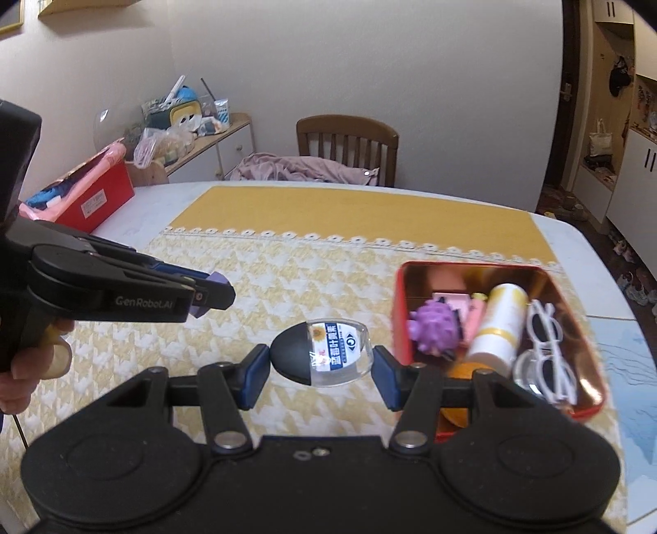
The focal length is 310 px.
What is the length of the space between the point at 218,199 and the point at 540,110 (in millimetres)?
1225

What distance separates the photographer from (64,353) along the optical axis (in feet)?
0.41

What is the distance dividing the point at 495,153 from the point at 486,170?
8.4 cm

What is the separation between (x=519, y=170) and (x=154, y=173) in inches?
52.76

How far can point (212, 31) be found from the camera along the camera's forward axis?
88.5 centimetres

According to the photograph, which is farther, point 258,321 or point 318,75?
point 318,75

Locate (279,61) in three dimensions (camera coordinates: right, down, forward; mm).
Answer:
(-169, -857, 965)

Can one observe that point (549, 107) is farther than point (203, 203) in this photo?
Yes

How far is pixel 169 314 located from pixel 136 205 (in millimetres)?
650

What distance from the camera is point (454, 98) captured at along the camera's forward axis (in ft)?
3.05

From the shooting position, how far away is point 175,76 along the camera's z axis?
100.9cm

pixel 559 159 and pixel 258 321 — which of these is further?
pixel 559 159

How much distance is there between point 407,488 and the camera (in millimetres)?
43

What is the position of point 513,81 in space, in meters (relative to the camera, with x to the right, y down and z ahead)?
(0.730, -0.760, 0.806)

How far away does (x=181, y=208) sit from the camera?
575mm

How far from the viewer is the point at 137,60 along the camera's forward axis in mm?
771

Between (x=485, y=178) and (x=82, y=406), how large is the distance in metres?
1.41

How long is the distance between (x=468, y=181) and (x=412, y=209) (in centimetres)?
83.5

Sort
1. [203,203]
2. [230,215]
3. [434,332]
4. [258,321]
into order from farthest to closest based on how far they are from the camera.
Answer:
1. [203,203]
2. [230,215]
3. [258,321]
4. [434,332]

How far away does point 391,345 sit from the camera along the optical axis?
11.96 inches

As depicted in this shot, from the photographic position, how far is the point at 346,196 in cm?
54.9

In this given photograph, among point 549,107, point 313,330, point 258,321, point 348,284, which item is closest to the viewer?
point 313,330

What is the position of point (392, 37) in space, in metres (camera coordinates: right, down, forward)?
(0.255, -0.883, 0.828)
